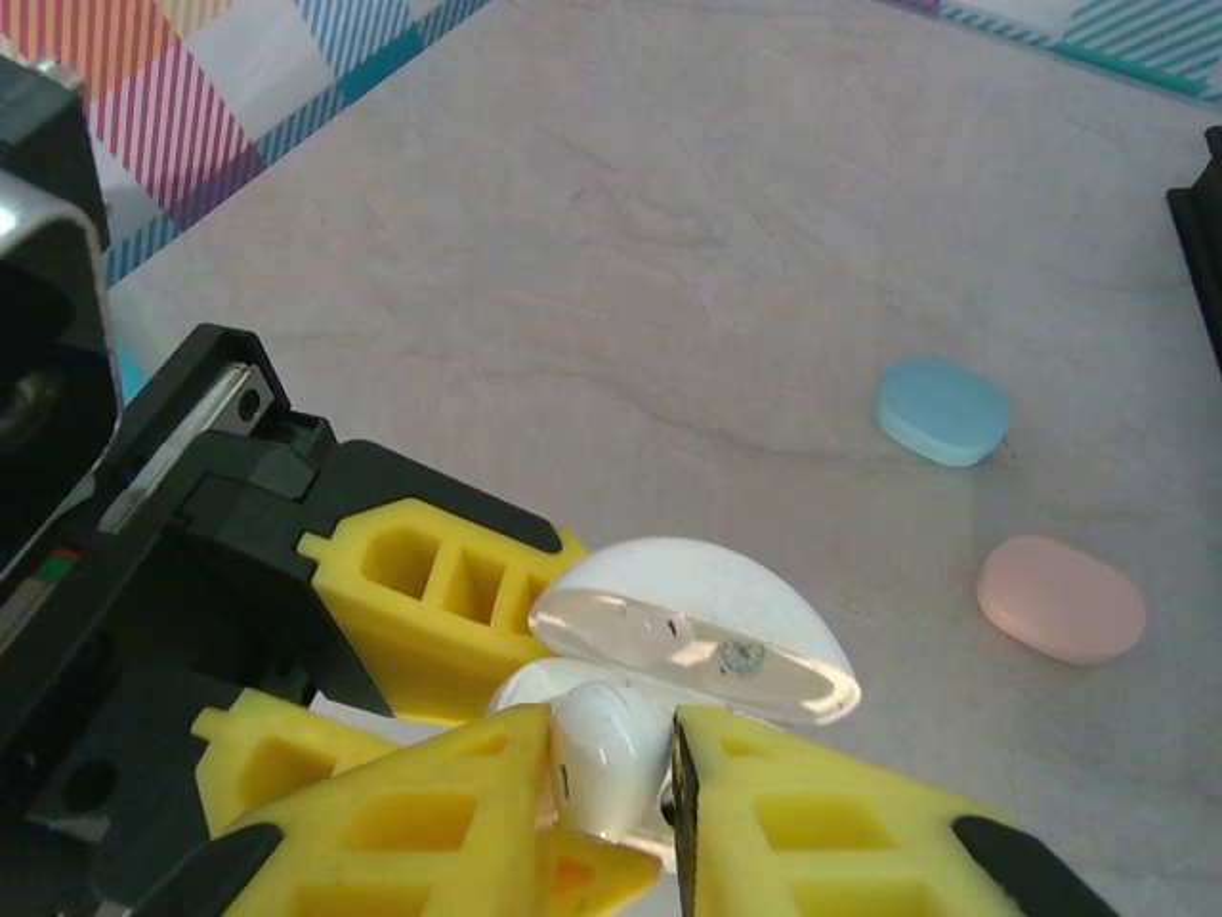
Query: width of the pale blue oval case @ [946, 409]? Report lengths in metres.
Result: Maybe 0.058 m.
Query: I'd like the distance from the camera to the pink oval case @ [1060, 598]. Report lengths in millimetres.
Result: 297 mm.
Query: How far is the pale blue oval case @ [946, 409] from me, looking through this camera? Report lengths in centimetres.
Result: Around 34.4 cm.
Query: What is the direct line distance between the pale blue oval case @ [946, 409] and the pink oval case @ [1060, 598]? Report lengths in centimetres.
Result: approx 9.5 cm
